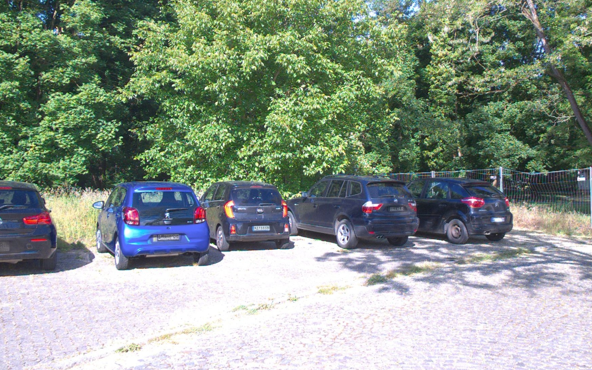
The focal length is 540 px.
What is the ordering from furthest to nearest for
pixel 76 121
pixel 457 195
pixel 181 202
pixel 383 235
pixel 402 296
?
1. pixel 76 121
2. pixel 457 195
3. pixel 383 235
4. pixel 181 202
5. pixel 402 296

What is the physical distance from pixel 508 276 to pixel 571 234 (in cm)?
916

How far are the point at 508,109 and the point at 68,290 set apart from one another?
3495cm

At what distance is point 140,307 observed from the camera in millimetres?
6797

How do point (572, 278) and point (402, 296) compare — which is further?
point (572, 278)

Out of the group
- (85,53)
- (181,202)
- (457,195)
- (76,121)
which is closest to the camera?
(181,202)

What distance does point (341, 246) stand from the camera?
1308 cm

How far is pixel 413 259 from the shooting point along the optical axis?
1123 cm

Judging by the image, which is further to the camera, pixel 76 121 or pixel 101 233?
pixel 76 121

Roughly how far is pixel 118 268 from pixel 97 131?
1262cm

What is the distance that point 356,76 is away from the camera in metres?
20.9

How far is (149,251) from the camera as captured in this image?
9276 mm

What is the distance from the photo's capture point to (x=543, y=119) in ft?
125

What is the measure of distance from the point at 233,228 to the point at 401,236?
419cm

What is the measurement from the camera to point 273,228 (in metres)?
12.0

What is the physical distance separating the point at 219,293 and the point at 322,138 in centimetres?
1311

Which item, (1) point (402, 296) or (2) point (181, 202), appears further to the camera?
(2) point (181, 202)

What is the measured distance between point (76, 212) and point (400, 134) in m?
29.1

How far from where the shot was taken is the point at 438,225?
14.6 m

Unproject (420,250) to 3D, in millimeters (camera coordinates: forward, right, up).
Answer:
(12668, 2904, -1452)

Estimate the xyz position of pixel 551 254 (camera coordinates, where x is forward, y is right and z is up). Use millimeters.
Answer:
(12194, 5758, -1488)

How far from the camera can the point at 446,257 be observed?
11.6 m

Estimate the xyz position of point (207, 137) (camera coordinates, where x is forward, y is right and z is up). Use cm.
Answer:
(2017, -326, 166)
